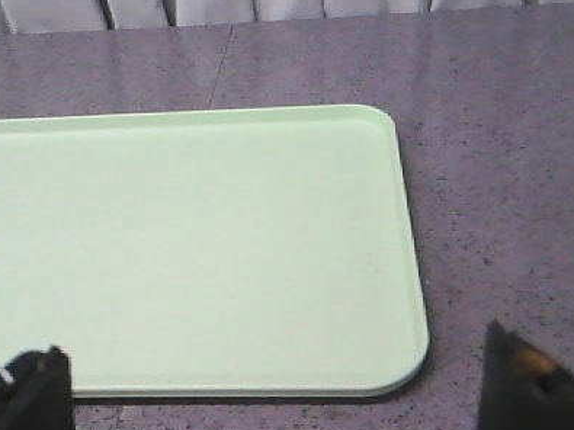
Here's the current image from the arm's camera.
distance from camera to the spot at pixel x=77, y=227?
Around 45.3 cm.

Who's farther from the camera here, the spot at pixel x=89, y=99 or the spot at pixel x=571, y=220?
The farther one is the spot at pixel x=89, y=99.

distance from camera to the spot at pixel x=106, y=50?
Roughly 69.0 cm from the viewpoint.

What's the distance from my viewpoint to the spot at pixel x=179, y=244?
Its depth is about 43.4 cm.

